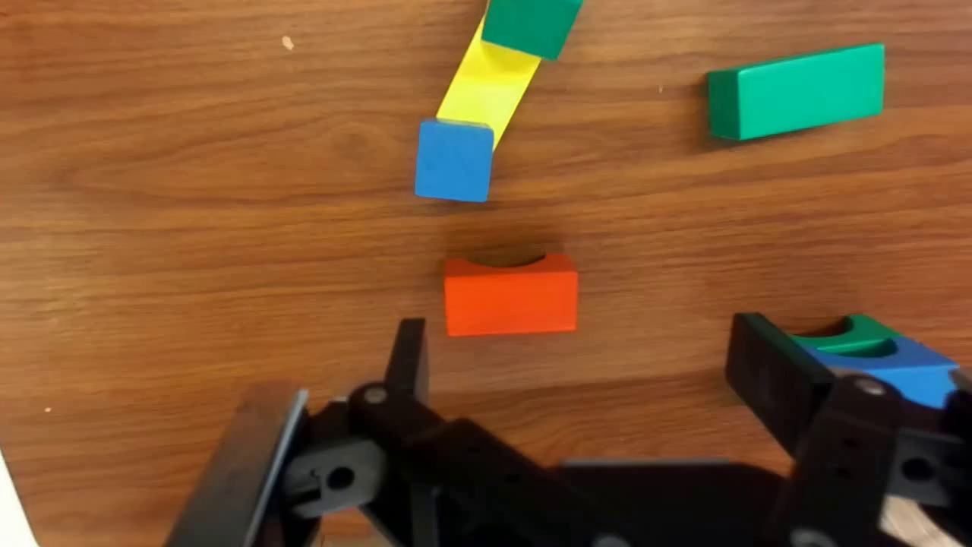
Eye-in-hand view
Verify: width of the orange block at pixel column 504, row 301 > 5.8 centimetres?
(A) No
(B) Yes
(A) No

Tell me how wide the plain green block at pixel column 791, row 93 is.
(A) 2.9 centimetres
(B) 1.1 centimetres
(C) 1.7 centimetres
(A) 2.9 centimetres

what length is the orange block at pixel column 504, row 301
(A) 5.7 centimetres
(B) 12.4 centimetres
(A) 5.7 centimetres

